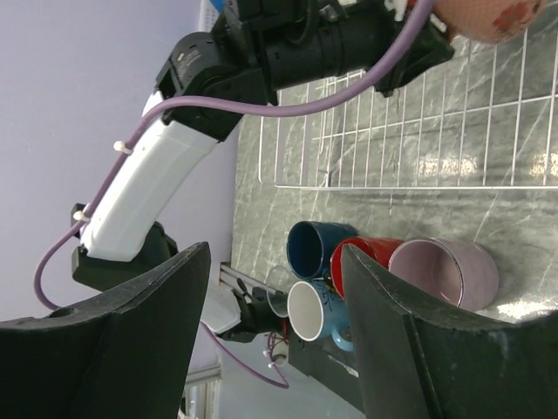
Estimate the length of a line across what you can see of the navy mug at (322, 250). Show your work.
True size ≈ 8.0 cm
Edge pixels: (322, 222), (322, 276)
Apparent size = 276 - 222 = 54 px
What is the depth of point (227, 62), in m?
0.265
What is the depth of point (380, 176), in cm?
51.6
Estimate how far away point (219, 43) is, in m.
0.285
